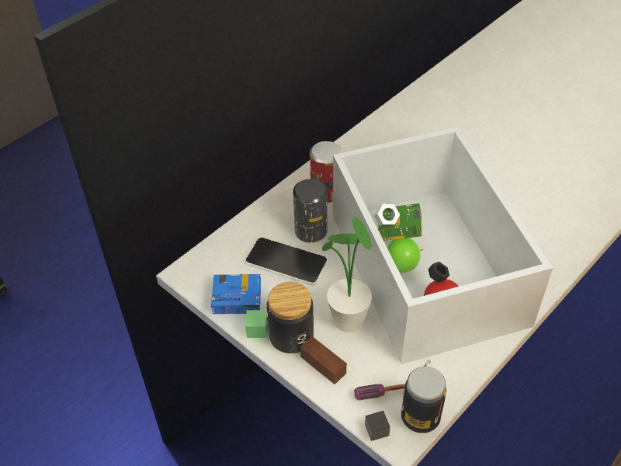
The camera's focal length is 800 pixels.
Depth check: which is nearer the camera, the jar at column 423, row 399 or the cube at column 256, row 324?
[A] the cube
[B] the jar
B
Camera distance of the block at column 323, row 359?
[A] 0.68 m
[B] 1.38 m
B
I'm checking: the surface at column 168, row 193 further than 3.2 m from the camera?
[A] Yes
[B] No
B
Measure the cube at column 256, row 324 to the screwdriver at column 374, row 391, straight line.
[A] 0.24 m
[B] 0.16 m
[C] 0.36 m
A
How far does the camera sit from the screwdriver at column 374, row 391?
[A] 0.73 m
[B] 1.35 m
[C] 2.51 m
B
Okay, how far behind the surface at column 442, row 395 does the surface at column 307, row 22 sit?
[A] 0.26 m
[B] 0.52 m
[C] 0.07 m
[D] 0.13 m
B
please estimate depth for the surface at column 367, row 99
[A] 2.15 m
[B] 0.70 m
[C] 1.23 m
A
Let me know whether the surface at column 394, row 334 is farther from the camera than 0.8 m.
[A] No
[B] Yes
B
